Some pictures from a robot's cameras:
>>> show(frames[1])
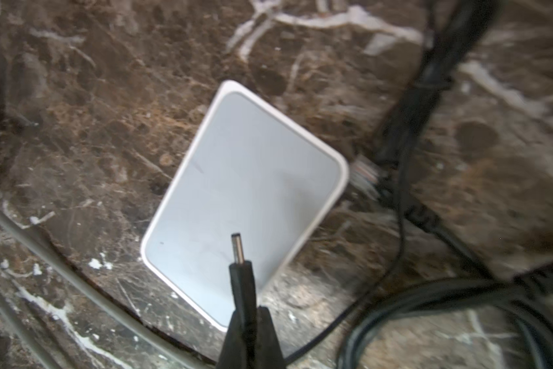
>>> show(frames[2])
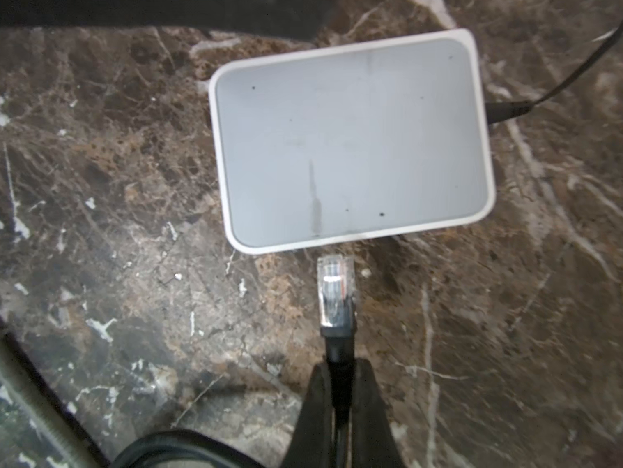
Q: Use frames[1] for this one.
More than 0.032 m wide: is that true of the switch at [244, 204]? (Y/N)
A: Y
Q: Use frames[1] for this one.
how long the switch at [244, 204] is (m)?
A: 0.104 m
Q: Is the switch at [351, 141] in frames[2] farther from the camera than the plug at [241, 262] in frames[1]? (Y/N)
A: Y
